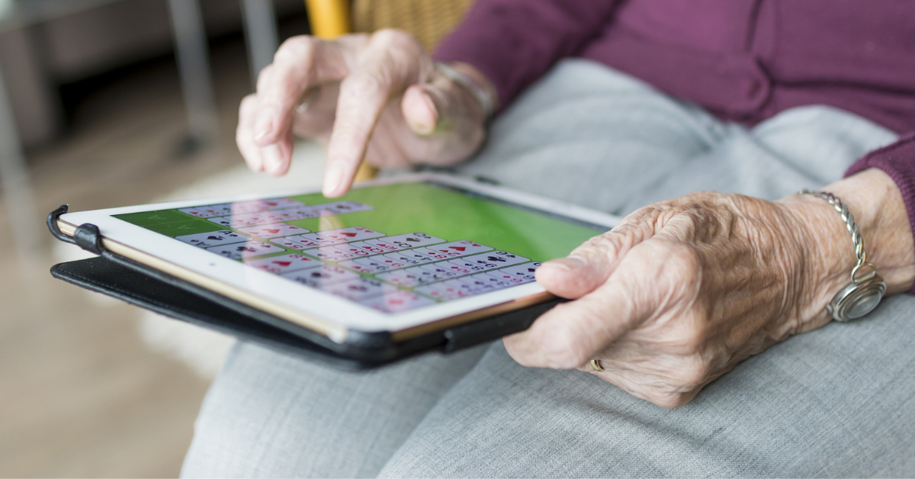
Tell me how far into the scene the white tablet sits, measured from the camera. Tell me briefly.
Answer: I'd estimate 50.2cm.
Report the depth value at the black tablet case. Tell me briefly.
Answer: That's 43.5cm.
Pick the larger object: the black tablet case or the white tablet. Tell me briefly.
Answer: The white tablet is the bigger object.
